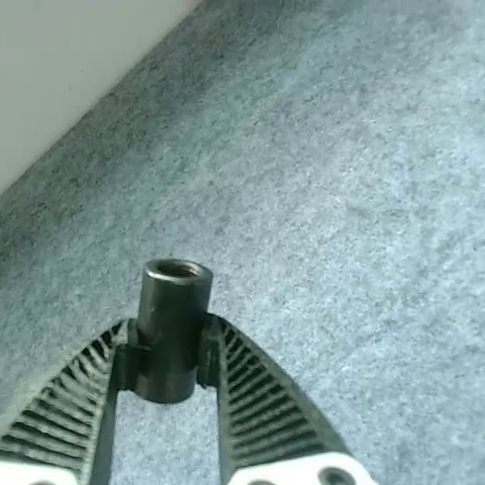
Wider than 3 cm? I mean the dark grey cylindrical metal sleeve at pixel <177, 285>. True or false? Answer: false
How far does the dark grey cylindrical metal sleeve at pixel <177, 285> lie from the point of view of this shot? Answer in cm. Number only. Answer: 11
